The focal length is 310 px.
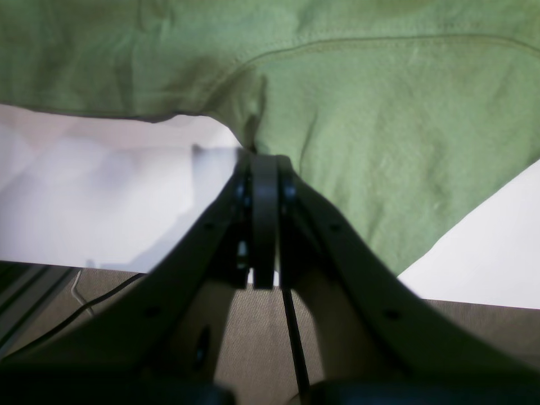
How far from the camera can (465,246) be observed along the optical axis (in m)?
0.20

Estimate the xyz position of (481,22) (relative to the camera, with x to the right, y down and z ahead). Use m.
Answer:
(0.096, -0.082, 0.139)

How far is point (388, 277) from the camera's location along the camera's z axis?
67 millimetres

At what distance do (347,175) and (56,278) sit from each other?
0.28 m

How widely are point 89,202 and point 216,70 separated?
10.1 cm

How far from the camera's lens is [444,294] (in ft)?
0.70

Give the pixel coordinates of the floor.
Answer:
[473,327]

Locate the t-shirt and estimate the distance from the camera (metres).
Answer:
(387,112), 0.157 metres

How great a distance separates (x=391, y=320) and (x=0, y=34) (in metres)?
0.18

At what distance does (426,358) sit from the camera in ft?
0.16

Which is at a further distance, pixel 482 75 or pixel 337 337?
pixel 482 75

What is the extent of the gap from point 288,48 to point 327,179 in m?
0.07

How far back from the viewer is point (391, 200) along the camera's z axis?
6.96 inches

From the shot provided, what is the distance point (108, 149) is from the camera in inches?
6.32

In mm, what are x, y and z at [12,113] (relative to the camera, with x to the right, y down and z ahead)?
(-125, -43, 149)

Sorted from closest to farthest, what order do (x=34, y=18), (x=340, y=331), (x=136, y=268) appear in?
(x=340, y=331) < (x=34, y=18) < (x=136, y=268)

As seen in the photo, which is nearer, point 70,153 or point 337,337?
point 337,337

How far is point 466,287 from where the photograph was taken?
0.705 feet

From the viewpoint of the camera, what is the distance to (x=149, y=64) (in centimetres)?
14.0
